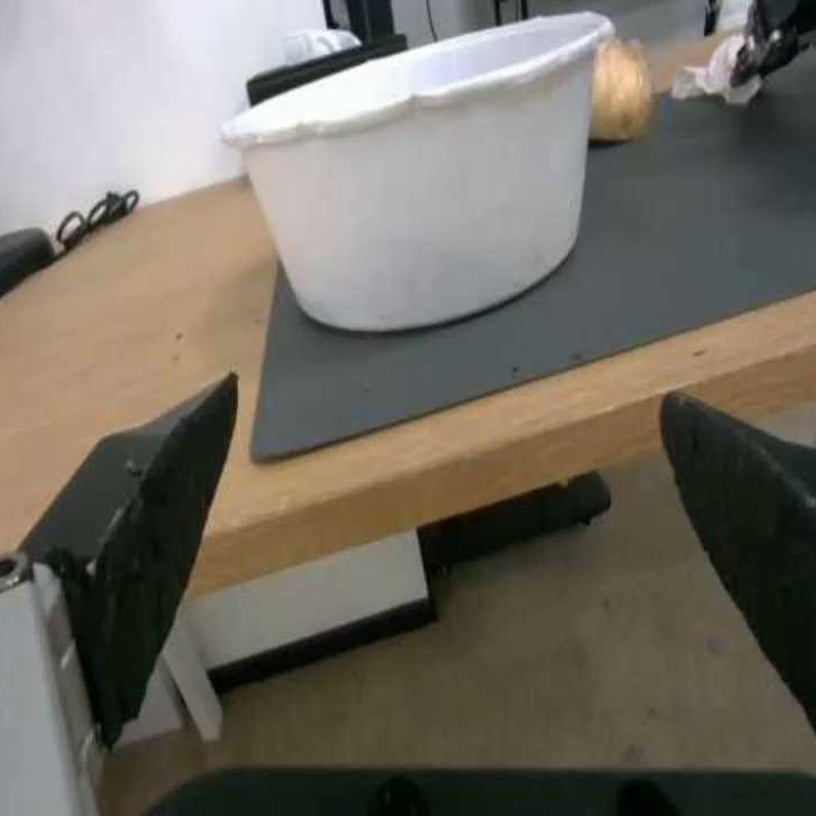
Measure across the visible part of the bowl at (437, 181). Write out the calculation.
Physical span ~ 17.5 cm
Edges: (274, 238), (588, 129)
Apparent span = sqrt((588 - 274)**2 + (238 - 129)**2) = 332 px
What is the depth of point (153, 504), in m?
0.09
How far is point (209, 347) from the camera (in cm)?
35.5
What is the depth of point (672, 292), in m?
0.27
